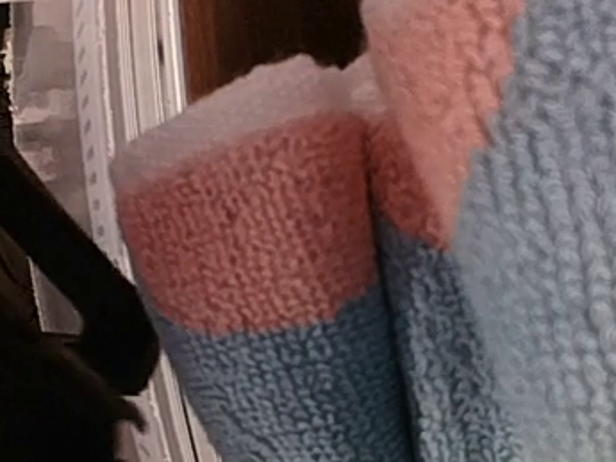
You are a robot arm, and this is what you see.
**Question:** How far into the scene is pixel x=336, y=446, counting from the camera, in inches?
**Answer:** 2.6 inches

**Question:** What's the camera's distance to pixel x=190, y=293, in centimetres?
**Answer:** 6.5 centimetres

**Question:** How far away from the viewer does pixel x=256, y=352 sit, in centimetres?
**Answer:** 6.4 centimetres

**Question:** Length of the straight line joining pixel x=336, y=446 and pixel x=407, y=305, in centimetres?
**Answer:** 1.8 centimetres

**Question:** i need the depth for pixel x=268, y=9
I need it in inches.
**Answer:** 4.6 inches

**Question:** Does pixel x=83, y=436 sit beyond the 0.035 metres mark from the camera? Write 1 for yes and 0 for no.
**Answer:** 1

